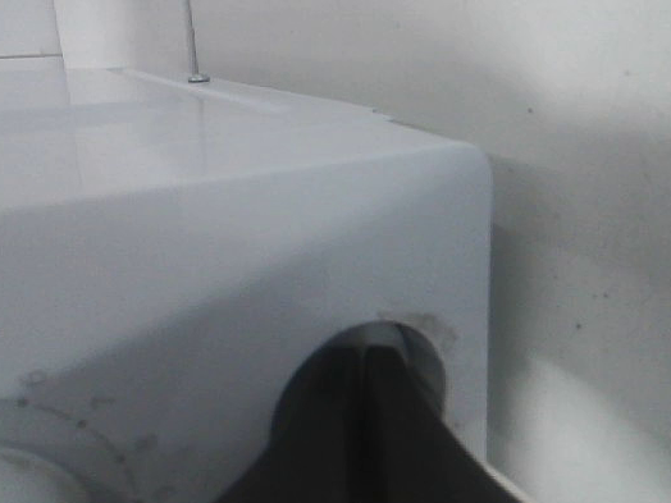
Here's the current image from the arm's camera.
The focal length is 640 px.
Prompt: Range to the point at (329, 246)?
Response: About 0.101 metres.

Prompt: ok so the point at (338, 483) and the point at (304, 279), which one is further away from the camera in this shot
Response: The point at (304, 279).

Prompt: From the point at (661, 110), how far is the point at (304, 279)?
Response: About 0.062 metres.

Prompt: Let me know the depth of the point at (526, 300).
Response: About 0.136 metres.

Prompt: what is distance of the point at (430, 74) to the camera
Response: About 0.152 metres.

Prompt: What is the distance between the camera and the point at (661, 110)?
Response: About 0.099 metres.

Prompt: What is the depth value of the point at (256, 469)?
Response: About 0.080 metres.

